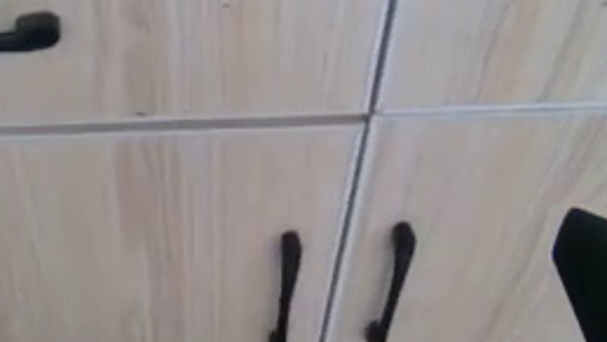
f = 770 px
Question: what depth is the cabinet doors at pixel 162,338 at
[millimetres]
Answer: 581 mm

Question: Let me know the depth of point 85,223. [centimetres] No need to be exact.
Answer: 47 cm

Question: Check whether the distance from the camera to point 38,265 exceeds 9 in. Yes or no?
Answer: Yes

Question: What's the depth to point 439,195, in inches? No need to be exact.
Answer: 20 in

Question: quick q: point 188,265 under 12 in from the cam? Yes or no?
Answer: No

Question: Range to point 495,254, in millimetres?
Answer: 567 mm

